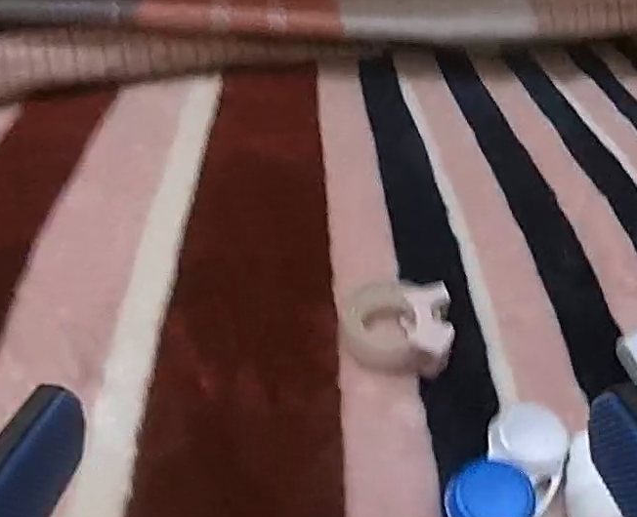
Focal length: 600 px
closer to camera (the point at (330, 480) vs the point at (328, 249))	The point at (330, 480).
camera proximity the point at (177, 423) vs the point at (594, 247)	The point at (177, 423).
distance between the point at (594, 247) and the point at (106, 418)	25 cm.
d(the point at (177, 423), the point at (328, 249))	12 cm.
